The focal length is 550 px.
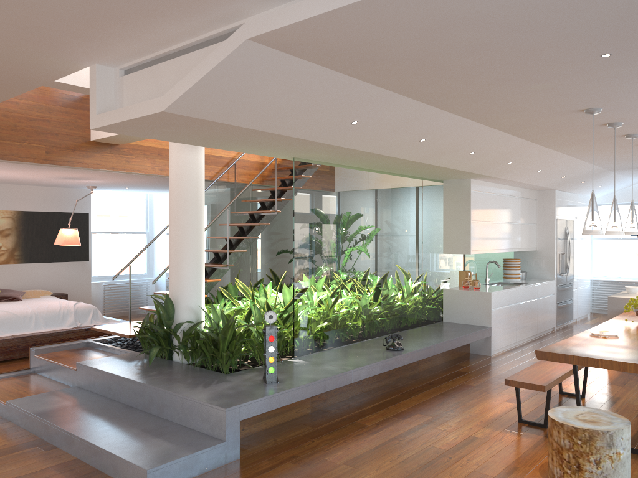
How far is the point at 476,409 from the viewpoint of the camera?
486 centimetres

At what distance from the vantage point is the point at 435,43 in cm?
287

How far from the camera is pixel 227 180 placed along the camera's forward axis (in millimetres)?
7579

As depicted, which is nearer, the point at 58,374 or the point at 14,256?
the point at 58,374

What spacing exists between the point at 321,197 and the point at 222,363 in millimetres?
1893

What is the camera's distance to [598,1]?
235cm

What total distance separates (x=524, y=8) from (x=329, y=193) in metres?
3.32

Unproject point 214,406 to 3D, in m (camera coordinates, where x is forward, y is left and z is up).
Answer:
(3.77, 0.72, -1.14)

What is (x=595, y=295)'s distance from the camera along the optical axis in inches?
429

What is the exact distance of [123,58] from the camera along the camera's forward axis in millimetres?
3674

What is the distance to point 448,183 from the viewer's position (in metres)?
7.37

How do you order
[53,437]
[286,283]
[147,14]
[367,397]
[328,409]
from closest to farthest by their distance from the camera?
[147,14] < [53,437] < [328,409] < [367,397] < [286,283]

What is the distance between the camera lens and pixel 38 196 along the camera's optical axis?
30.0ft

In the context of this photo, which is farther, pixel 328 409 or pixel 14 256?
pixel 14 256

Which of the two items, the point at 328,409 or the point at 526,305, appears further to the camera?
the point at 526,305

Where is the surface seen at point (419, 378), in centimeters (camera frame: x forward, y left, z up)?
(590, -107, -149)

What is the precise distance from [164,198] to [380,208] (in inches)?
230

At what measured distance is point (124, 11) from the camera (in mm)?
2897

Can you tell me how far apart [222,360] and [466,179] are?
417 centimetres

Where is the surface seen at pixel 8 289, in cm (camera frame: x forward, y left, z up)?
(881, 495, -80)

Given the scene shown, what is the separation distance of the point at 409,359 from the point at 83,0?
13.7 ft

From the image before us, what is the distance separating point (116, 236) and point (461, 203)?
6.56 metres

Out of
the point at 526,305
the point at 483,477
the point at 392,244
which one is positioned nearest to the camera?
the point at 483,477
